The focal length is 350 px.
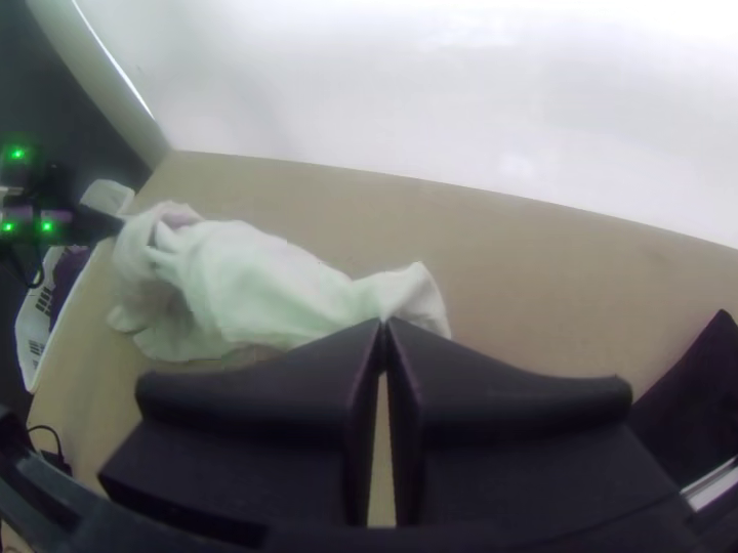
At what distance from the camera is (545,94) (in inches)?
13.35

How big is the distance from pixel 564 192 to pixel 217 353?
50.5 cm

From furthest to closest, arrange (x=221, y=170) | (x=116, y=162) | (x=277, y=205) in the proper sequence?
(x=116, y=162)
(x=221, y=170)
(x=277, y=205)

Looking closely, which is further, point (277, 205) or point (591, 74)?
point (277, 205)

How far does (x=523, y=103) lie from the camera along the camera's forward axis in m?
0.37

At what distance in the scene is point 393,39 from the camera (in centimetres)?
36.9

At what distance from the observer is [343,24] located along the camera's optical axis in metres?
0.38

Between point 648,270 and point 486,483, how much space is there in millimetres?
361

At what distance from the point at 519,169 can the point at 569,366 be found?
30.6 centimetres

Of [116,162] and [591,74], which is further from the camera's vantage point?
[116,162]

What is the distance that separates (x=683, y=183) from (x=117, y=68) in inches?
53.40

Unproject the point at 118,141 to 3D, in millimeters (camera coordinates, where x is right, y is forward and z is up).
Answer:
(-1183, 1245, 580)

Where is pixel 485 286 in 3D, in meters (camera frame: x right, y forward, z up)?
(0.113, 0.330, -0.011)

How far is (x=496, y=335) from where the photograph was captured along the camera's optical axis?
1.001ft

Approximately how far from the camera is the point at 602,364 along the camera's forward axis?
25.8 centimetres

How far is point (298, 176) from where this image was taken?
1.604 ft

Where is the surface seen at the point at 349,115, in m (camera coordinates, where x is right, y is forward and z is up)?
(-0.035, 0.530, 0.261)

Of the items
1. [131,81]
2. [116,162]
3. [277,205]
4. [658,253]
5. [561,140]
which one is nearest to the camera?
[658,253]

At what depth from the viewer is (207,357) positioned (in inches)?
14.30

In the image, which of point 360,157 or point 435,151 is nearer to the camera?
point 435,151

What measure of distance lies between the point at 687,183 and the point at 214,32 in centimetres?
78.8

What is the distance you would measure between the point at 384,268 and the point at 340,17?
1.089 feet

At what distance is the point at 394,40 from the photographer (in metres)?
0.37
